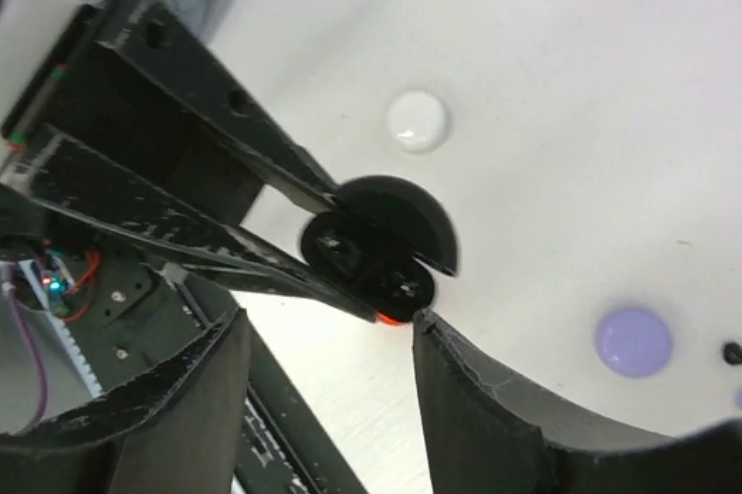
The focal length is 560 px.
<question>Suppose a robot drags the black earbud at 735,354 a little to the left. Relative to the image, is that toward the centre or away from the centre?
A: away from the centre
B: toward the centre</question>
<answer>B</answer>
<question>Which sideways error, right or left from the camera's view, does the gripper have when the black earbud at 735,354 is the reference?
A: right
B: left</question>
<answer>B</answer>
